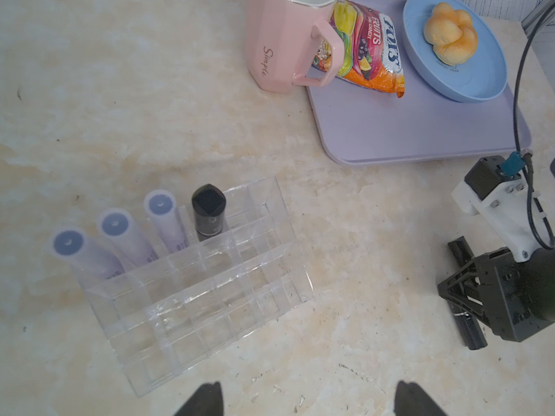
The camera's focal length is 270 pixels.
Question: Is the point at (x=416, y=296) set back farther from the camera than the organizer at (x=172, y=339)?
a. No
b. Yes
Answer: b.

